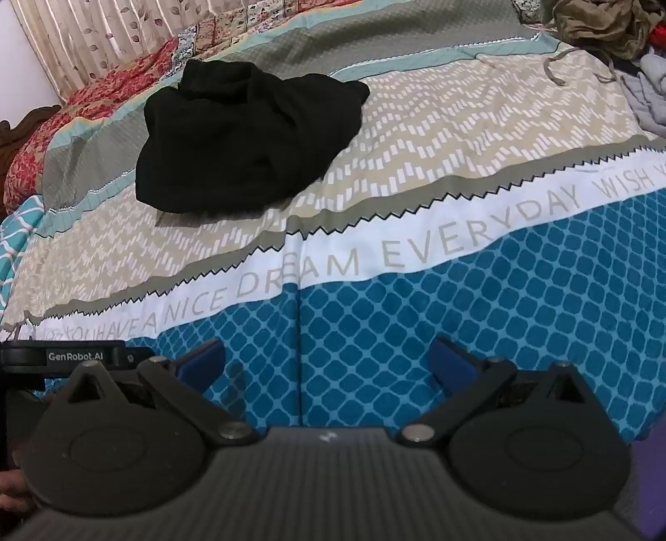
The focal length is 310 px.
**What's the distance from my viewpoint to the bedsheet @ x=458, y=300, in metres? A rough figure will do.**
0.14m

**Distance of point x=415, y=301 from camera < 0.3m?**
Yes

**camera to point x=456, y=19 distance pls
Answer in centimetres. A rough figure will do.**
42cm

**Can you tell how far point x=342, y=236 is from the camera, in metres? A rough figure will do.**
0.20m

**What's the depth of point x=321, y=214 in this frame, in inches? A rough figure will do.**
8in

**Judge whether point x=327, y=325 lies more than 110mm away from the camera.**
Yes

